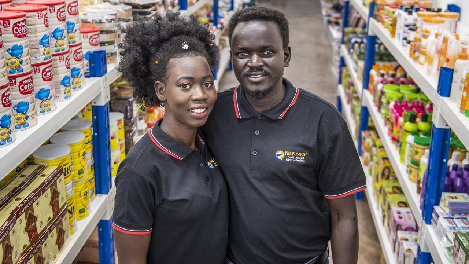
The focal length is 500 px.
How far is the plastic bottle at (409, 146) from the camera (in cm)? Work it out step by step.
Opposite edges: (413, 129), (404, 164)
Actual size ≈ 19.8 cm
Apparent size = √((413 − 404)² + (164 − 129)²) = 36 px
Depth = focal length × actual size / apparent size = 500 × 19.8 / 36 = 275.0 cm
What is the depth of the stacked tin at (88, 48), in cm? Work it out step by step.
Opposite edges: (86, 25), (89, 76)
Actual size ≈ 24.3 cm
Apparent size = √((89 − 86)² + (76 − 25)²) = 51 px
Depth = focal length × actual size / apparent size = 500 × 24.3 / 51 = 238.2 cm
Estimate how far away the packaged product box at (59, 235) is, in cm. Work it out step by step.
Opposite edges: (66, 207), (48, 263)
Actual size ≈ 24.3 cm
Apparent size = √((66 − 48)² + (263 − 207)²) = 59 px
Depth = focal length × actual size / apparent size = 500 × 24.3 / 59 = 205.9 cm
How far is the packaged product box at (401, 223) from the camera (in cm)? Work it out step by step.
Opposite edges: (394, 206), (394, 244)
Actual size ≈ 21.8 cm
Apparent size = 244 − 206 = 38 px
Depth = focal length × actual size / apparent size = 500 × 21.8 / 38 = 286.8 cm
